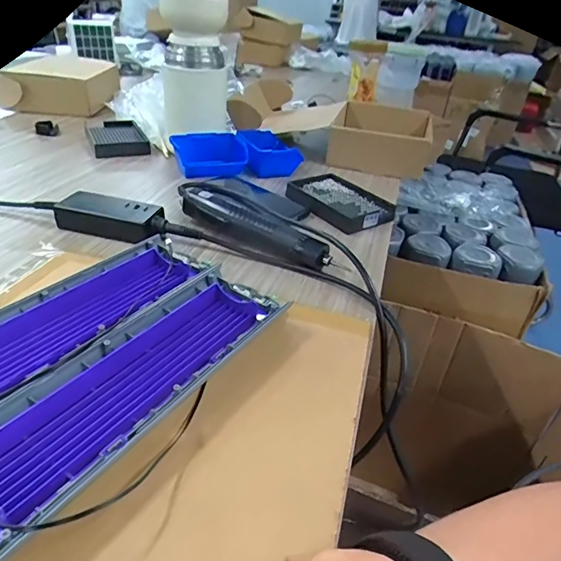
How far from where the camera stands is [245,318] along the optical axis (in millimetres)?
398

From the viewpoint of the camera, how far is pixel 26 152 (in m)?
0.76

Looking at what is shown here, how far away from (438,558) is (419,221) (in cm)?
83.1

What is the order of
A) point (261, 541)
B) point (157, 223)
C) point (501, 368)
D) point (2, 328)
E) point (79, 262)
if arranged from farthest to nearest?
1. point (501, 368)
2. point (157, 223)
3. point (79, 262)
4. point (2, 328)
5. point (261, 541)

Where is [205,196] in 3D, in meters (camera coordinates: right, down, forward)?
(-0.094, -0.106, 0.568)

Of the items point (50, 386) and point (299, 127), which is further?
point (299, 127)

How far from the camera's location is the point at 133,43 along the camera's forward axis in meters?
1.61

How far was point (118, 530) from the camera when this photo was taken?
0.814 ft

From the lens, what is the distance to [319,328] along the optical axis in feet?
1.36

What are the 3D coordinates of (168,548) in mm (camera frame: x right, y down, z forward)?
(-60, 144, 242)

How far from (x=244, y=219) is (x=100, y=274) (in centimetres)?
18.5

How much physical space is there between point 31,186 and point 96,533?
529mm

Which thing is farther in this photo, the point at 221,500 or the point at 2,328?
the point at 2,328

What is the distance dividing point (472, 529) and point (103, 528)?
0.20 metres

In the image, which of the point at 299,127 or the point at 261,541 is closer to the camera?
the point at 261,541

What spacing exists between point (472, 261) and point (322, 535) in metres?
0.68

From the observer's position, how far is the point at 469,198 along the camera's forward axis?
1.08 meters

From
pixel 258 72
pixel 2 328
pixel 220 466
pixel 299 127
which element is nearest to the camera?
pixel 220 466

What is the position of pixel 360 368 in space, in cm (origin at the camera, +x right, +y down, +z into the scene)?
(6.7, 7.3, 37.6)

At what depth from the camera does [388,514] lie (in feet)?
1.71

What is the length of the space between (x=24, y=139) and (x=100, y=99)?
23.5 centimetres

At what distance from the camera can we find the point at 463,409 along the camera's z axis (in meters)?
0.93

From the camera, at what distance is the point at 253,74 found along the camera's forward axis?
1.68 metres
